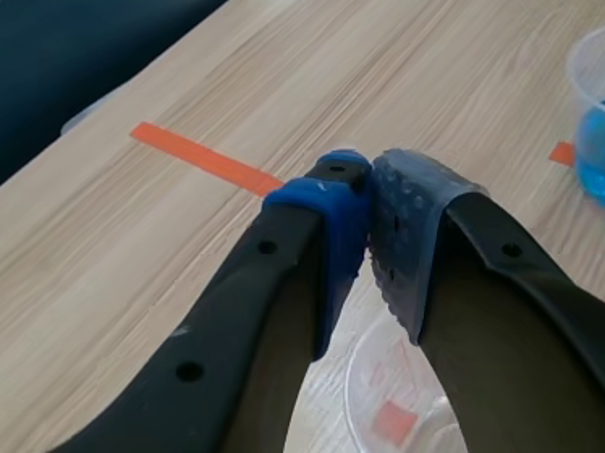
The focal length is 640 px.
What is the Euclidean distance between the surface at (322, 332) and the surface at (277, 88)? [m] 0.463 meters
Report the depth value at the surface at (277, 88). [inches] 21.5 inches
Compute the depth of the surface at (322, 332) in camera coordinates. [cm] 10.6 centimeters
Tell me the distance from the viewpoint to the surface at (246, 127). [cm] 52.3 centimeters
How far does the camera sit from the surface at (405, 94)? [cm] 50.4 centimeters
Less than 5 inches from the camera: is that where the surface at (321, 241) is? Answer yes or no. yes
